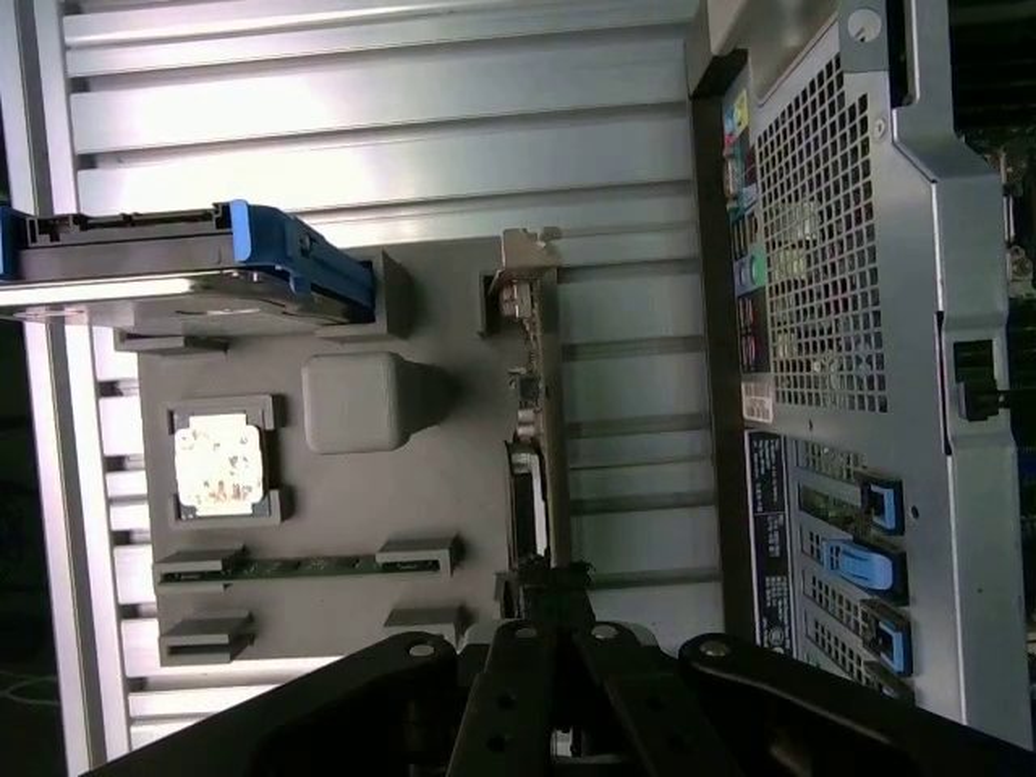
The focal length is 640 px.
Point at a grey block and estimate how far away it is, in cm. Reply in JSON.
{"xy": [368, 400], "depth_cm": 18.3}
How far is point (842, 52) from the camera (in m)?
0.168
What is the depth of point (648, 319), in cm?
32.3
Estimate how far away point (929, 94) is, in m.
0.168
